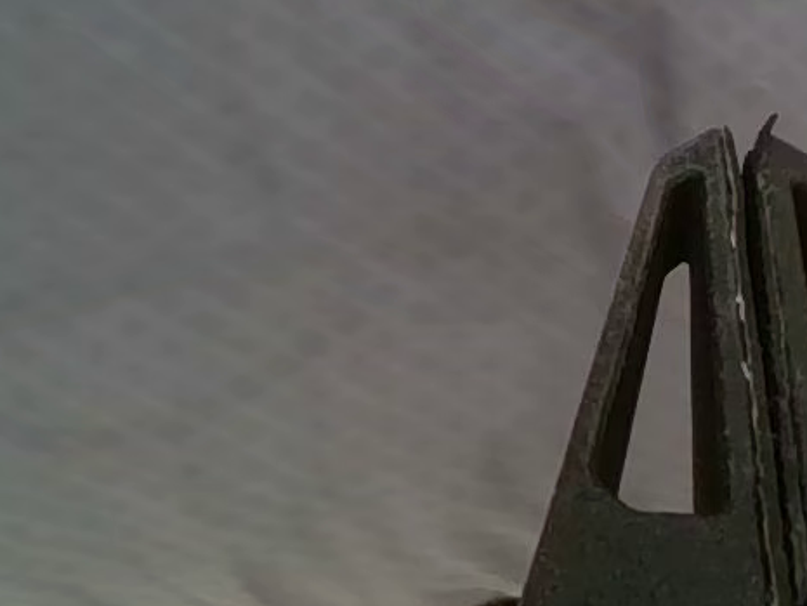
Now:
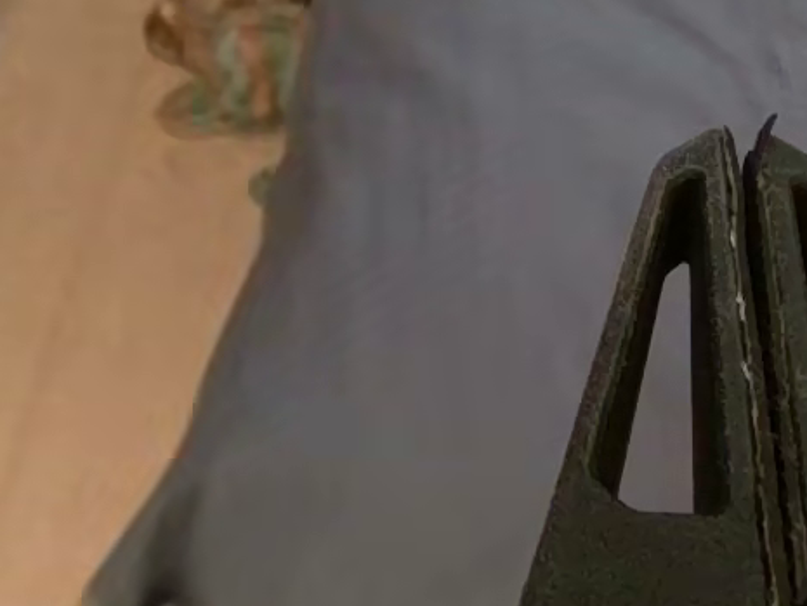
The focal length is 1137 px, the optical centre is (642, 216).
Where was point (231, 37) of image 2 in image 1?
out of view
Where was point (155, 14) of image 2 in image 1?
out of view
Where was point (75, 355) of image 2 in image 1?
out of view
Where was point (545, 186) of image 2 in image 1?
out of view
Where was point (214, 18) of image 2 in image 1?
out of view
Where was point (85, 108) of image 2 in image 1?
out of view
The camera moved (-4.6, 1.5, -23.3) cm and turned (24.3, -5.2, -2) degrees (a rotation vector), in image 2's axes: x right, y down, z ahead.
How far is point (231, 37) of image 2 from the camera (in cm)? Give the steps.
Same point in image 1: out of view, so can't triangulate
Depth by eye: about 106.5 cm
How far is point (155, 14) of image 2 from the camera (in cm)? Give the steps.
Same point in image 1: out of view, so can't triangulate
Depth by eye: about 111.4 cm
